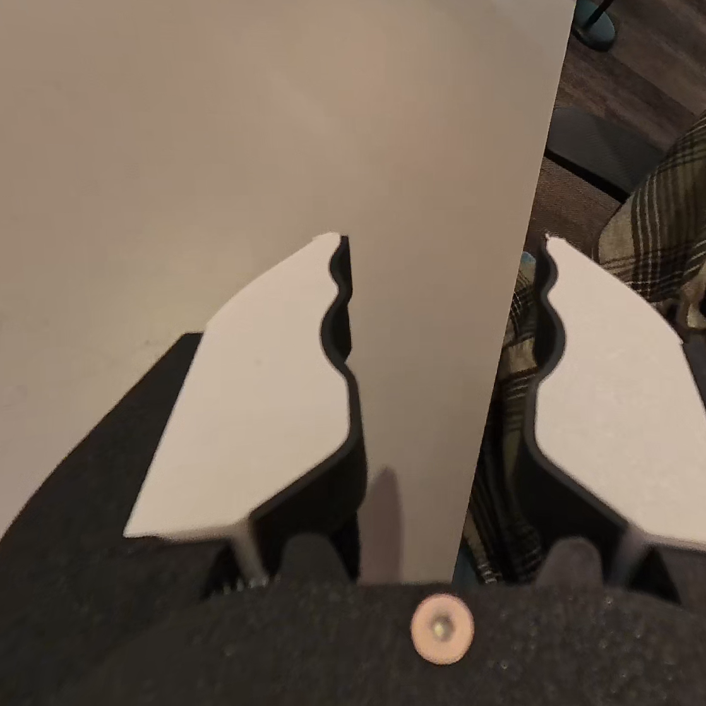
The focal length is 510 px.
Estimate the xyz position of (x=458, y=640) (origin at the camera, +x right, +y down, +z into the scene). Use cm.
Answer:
(1.2, 2.8, 5.4)

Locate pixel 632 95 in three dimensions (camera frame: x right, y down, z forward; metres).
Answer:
(1.020, -0.937, 1.573)

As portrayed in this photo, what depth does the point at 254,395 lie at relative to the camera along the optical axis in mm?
85

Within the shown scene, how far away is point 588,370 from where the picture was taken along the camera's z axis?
0.080 meters

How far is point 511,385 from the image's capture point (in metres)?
0.361

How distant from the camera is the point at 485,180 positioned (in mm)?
327

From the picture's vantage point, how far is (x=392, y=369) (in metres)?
0.274

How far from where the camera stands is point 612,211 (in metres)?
1.281

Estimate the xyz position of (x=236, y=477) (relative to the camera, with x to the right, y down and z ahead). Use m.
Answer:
(-0.014, 0.015, 0.074)

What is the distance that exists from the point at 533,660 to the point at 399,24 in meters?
0.401

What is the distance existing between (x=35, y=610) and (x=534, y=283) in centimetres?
10.5

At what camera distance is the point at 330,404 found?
82 millimetres

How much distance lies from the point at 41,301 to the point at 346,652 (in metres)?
0.231

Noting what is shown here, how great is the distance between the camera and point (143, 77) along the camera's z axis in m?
0.278

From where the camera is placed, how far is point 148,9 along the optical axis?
0.290 meters
